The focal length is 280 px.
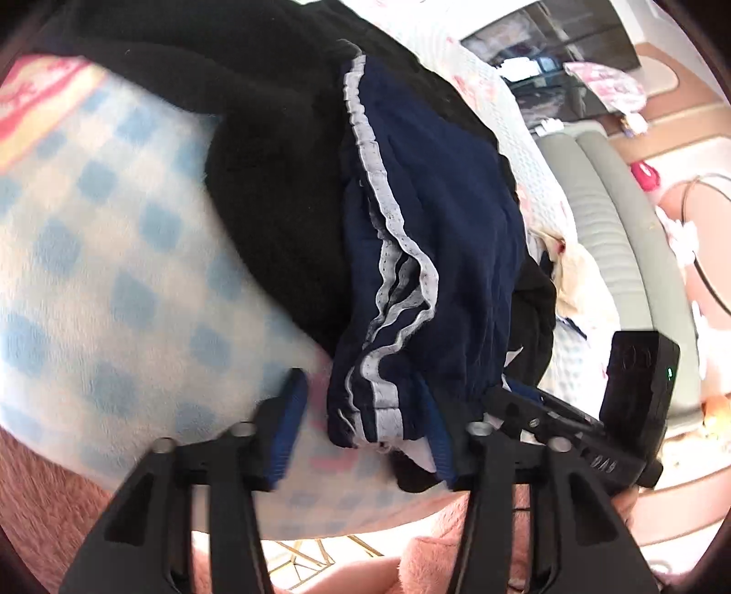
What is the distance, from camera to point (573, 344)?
0.461 meters

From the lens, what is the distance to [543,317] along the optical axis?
0.338 metres

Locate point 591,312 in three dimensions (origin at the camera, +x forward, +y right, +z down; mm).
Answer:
(441, 477, 19)

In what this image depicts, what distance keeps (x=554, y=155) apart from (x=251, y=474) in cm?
178.3

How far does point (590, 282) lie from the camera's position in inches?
17.91

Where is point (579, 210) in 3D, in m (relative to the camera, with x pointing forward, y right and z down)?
(0.977, 1.024, -0.436)

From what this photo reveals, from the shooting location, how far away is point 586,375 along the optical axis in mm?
447

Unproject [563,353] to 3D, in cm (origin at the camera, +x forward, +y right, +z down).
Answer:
(43.9, 39.2, 9.8)

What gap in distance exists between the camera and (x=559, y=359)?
1.404 ft

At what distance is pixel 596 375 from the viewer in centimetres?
46.8

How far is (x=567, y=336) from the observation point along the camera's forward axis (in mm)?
464

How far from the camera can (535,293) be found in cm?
33.7

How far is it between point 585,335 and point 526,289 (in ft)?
1.086

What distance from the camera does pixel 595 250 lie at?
0.878 meters
